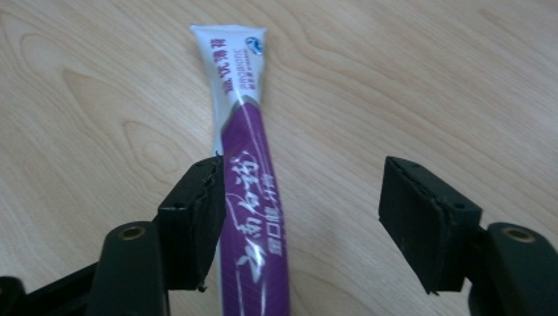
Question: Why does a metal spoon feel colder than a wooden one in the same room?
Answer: Metal conducts heat away from your hand faster than wood does.

Question: Give me the difference in range between the spot at (431, 41) and the spot at (258, 191), the first being farther. (in cm) Return JSON.
Answer: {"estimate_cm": 6.2}

Question: Check whether the distance from the camera to the toothpaste tube located at (244, 198) exceeds 8 cm. Return JSON.
Answer: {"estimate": true}

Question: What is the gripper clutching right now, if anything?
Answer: Nothing, its jaws are open.

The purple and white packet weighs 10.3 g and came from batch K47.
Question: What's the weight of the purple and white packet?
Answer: The purple and white packet weighs 10.3 g.

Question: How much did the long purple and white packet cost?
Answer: Can't tell from the photo.

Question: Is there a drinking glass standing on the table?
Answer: No, there is no drinking glass in view.

